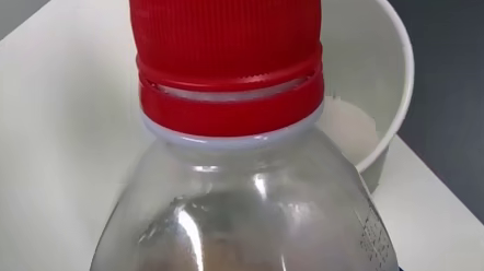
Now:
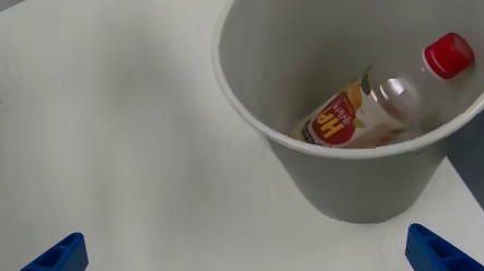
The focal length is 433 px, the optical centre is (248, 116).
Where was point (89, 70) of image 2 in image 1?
[50, 121]
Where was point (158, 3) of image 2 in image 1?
[98, 40]
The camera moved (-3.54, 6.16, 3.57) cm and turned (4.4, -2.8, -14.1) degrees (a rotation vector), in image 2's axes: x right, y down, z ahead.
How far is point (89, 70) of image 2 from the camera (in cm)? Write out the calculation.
Same point in image 1: (50, 121)
Lens distortion: small
Corrected for the turn = (50, 121) rotated by (-4.4, 2.8, 14.1) degrees = (76, 109)
Parallax in y = 109 - 70 = 39 px
Pixels from centre = 109 - 116 = -7 px
Depth = (focal length * move down - pixels from centre * move ahead) / parallax = (433 * 6.16 - (-7) * 3.57) / 39 = (2667.28 - (-24.99)) / 39 = 2692.27 / 39 = 69.0 cm
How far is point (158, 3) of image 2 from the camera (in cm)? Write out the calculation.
Same point in image 1: (98, 40)
Lens distortion: small
Corrected for the turn = (98, 40) rotated by (-4.4, 2.8, 14.1) degrees = (141, 44)
Parallax in y = 44 - 3 = 41 px
Pixels from centre = 44 - 116 = -72 px
Depth = (focal length * move down - pixels from centre * move ahead) / parallax = (433 * 6.16 - (-72) * 3.57) / 41 = (2667.28 - (-257.04)) / 41 = 2924.32 / 41 = 71.3 cm
